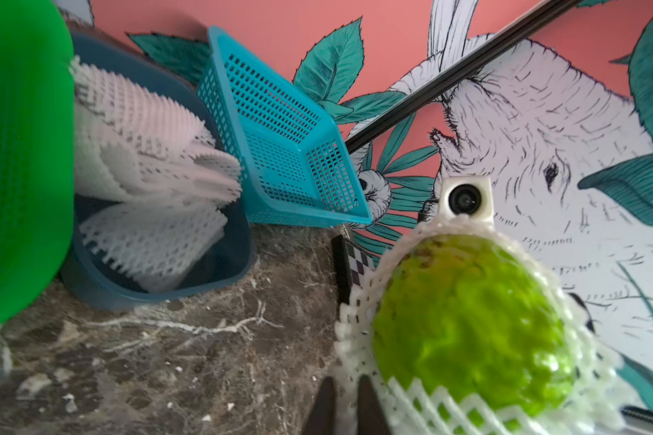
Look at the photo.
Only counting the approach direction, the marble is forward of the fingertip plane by 8.8 centimetres.
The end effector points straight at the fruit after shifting 4.0 centimetres right and 2.3 centimetres up.
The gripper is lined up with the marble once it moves 17.9 centimetres left and 13.6 centimetres down.
